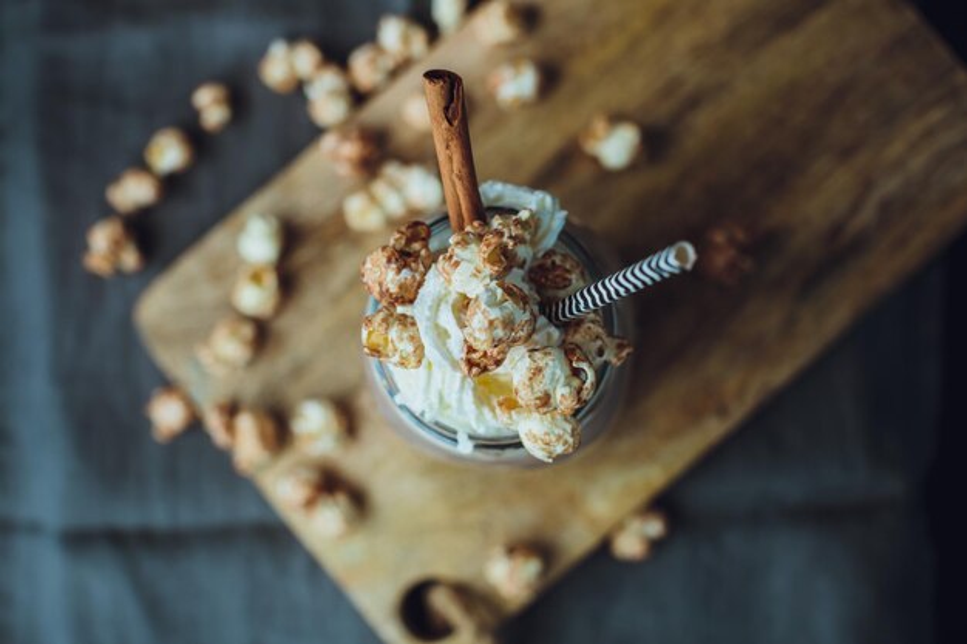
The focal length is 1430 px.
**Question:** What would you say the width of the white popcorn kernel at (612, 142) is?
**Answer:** 0.9in

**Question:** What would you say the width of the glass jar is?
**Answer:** 3.3in

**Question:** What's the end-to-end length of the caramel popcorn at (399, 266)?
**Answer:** 1.0in

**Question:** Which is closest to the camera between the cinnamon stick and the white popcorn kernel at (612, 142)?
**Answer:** The cinnamon stick

